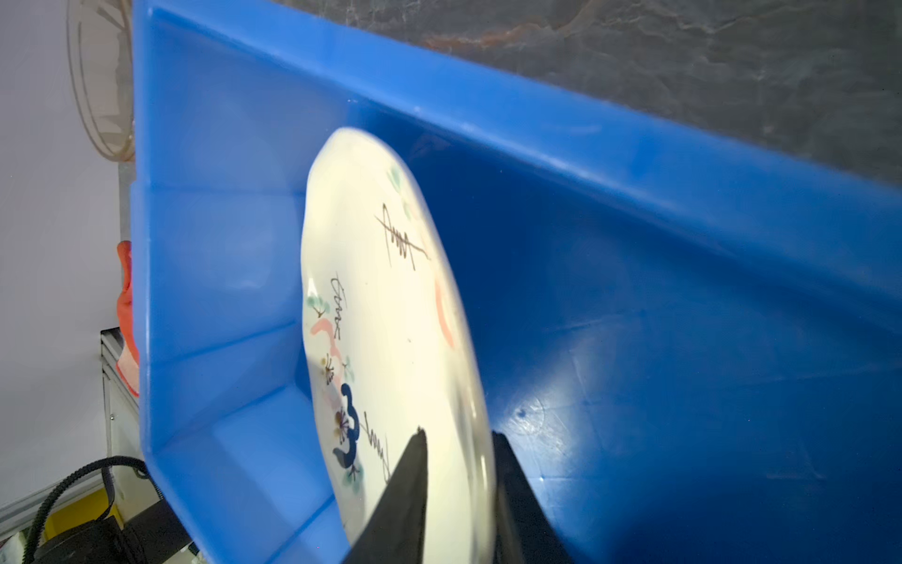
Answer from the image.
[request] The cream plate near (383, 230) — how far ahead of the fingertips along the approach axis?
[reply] 4.8 cm ahead.
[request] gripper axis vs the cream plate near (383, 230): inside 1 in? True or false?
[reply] false
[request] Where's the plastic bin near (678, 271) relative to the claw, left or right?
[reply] Confirmed: right.
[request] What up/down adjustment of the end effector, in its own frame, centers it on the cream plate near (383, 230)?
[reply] Go 4.8 cm up.
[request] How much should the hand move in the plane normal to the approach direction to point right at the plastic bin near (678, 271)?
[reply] Shift 9.0 cm right and 3.0 cm up.
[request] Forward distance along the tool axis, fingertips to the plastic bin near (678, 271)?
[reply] 5.1 cm from the fingertips.
